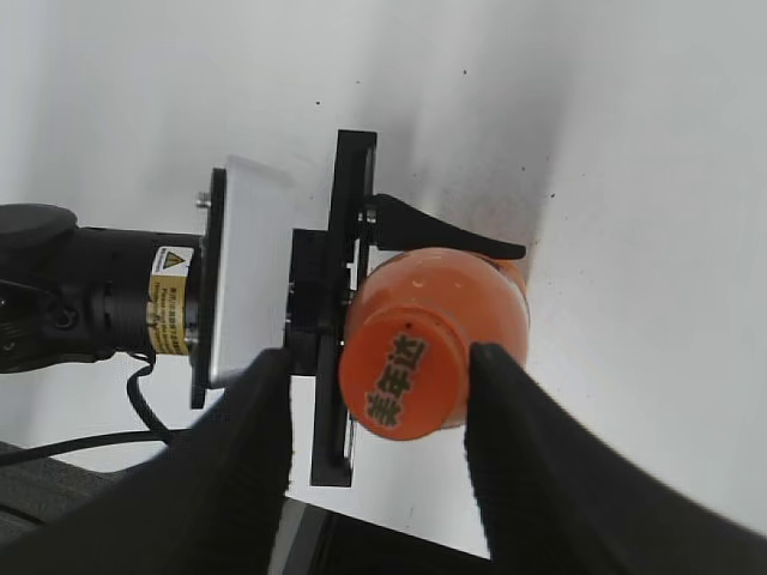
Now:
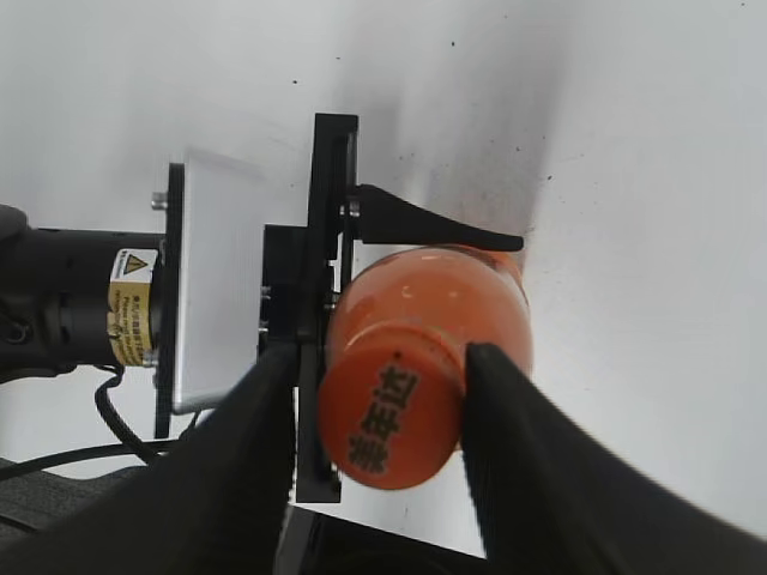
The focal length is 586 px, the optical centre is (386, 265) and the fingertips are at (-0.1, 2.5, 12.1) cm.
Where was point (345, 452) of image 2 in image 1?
[364, 408]
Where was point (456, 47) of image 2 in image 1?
[467, 75]
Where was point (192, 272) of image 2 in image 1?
[230, 263]
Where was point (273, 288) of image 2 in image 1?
[297, 283]
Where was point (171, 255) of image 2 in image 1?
[212, 248]
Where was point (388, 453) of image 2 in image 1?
[401, 408]
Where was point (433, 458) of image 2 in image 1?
[439, 412]
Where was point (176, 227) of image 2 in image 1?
[217, 224]
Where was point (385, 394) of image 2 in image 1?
[398, 358]
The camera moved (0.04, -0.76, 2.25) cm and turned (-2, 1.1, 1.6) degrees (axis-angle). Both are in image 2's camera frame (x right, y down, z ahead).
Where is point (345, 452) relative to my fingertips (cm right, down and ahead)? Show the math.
Same point in image 1: (364, 408)
Lens distortion: small
With the camera's turn undone = (364, 408) rotated by (2, -1.1, -1.6) degrees = (357, 387)
Parallax in y = 387 − 452 = -65 px
Pixels from centre = 387 − 265 = 122 px
Depth = (focal length × move down − pixels from centre × move ahead) ÷ parallax = (586 × (-0.76) − 122 × 2.25) ÷ (-65) = (-445.36 − 274.5) ÷ (-65) = -719.86 ÷ (-65) = 11.1 cm
Right of the camera = (x − centre x) × depth ÷ focal length = (345 − 386) × 11.1 ÷ 586 = -0.8 cm
Down from the camera = (y − centre y) × depth ÷ focal length = (452 − 265) × 11.1 ÷ 586 = 3.5 cm
From the fingertips = (right, down, depth) − fingertips = (-0.8, 3.5, 11.1) − (-0.1, 2.5, 12.1) = (-0.7, 1.0, -1.0) cm
Between the fingers? yes
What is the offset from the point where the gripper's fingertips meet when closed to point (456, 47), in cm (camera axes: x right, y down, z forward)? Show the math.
Same point in image 1: (467, 75)
Lens distortion: small
With the camera's turn undone = (467, 75) rotated by (2, -1.1, -1.6) degrees = (451, 51)
Parallax in x = 451 − 456 = -5 px, too small to triangulate
Estimated depth ≈ 33.7 cm
Right of the camera = (x − centre x) × depth ÷ focal length = (456 − 386) × 33.7 ÷ 586 = 4.0 cm
Down from the camera = (y − centre y) × depth ÷ focal length = (47 − 265) × 33.7 ÷ 586 = -12.5 cm
From the fingertips = (right, down, depth) − fingertips = (4.0, -12.5, 33.7) − (-0.1, 2.5, 12.1) = (4.1, -15.0, 21.6) cm
Between the fingers? no
